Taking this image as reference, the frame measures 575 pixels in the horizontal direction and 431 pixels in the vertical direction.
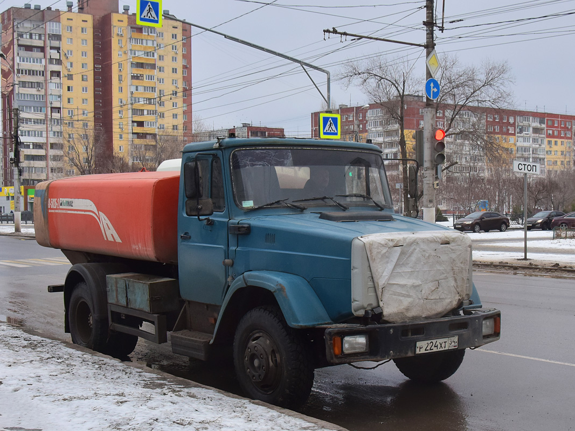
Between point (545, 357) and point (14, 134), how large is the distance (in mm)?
37135

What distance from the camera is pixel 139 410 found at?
15.4 feet

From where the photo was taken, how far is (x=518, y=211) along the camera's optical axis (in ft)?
194

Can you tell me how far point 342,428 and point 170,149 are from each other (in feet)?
216

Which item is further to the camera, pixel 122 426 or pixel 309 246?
pixel 309 246

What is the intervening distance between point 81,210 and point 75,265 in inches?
26.9

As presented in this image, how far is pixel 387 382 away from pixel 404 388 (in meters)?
0.29

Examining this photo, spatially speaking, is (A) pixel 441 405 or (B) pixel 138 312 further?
(B) pixel 138 312

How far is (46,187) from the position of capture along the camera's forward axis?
9011 millimetres

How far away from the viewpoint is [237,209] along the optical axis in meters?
5.85

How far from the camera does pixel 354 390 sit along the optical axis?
6.16 meters

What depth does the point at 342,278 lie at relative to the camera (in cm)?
493

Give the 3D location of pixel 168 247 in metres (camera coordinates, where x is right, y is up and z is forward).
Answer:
(-1.23, -0.33, 6.69)

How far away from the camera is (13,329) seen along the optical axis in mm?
8256

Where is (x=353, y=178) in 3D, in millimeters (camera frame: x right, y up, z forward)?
(636, 363, 6230)

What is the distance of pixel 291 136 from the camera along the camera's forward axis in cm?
635

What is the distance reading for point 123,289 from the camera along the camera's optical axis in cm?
706

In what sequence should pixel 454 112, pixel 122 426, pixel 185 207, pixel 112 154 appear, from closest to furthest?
pixel 122 426 → pixel 185 207 → pixel 454 112 → pixel 112 154

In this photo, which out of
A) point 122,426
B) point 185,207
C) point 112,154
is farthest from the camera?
point 112,154

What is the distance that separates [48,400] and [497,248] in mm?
23930

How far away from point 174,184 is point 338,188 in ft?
5.89

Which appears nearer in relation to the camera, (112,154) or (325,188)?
(325,188)

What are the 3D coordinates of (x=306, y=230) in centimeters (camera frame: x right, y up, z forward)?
(15, -12, 524)
